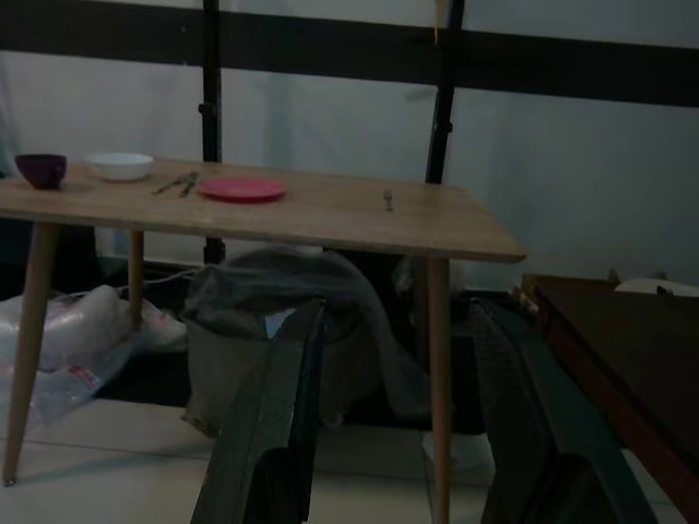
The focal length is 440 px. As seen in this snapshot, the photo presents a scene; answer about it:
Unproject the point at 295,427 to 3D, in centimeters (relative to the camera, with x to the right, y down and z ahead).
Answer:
(-0.9, 2.7, 6.8)

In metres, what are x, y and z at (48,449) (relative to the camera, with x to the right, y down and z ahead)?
(-0.710, 0.453, 1.021)

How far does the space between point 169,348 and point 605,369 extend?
1296 mm

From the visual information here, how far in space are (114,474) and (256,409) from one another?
1.137 metres

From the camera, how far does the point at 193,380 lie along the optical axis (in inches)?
41.76

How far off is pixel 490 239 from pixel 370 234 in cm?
22.0

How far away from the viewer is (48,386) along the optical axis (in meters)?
1.129

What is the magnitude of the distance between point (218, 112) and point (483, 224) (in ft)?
3.560

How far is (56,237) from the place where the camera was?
0.835m

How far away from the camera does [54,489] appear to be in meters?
0.928

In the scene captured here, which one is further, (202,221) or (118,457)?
(118,457)

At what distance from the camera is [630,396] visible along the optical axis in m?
0.402

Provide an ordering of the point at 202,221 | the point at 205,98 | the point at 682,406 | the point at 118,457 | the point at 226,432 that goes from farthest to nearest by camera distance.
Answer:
the point at 205,98
the point at 118,457
the point at 202,221
the point at 682,406
the point at 226,432

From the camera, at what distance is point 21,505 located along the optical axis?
88.8 centimetres

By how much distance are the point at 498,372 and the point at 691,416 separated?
15.45 inches

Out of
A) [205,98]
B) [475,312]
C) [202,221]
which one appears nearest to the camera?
[475,312]

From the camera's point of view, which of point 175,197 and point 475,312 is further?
point 175,197

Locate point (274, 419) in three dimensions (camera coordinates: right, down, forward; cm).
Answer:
(-1.2, 2.6, 6.9)

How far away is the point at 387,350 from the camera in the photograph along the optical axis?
1124 mm

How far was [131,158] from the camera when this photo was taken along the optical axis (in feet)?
3.229

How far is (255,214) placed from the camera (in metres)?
0.812

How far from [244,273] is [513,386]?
3.453 feet

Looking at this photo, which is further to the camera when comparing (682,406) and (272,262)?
(272,262)
